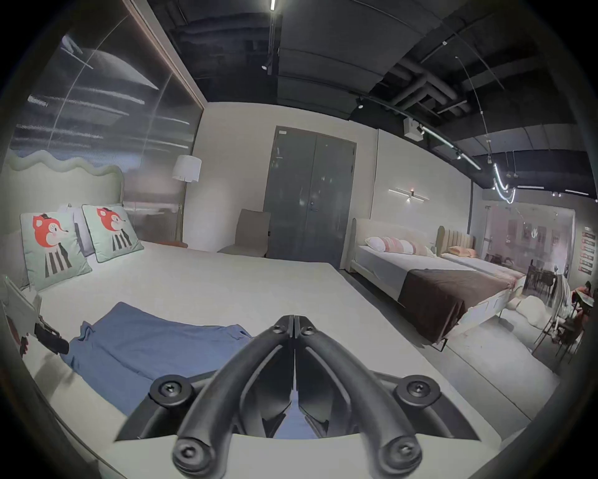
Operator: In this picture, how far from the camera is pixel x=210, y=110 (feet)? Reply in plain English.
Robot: That's 7.6 feet.
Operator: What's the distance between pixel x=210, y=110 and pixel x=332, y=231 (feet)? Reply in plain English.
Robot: Just about 10.2 feet.
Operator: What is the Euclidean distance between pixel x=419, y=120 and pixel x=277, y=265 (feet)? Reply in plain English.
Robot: The distance is about 10.3 feet.
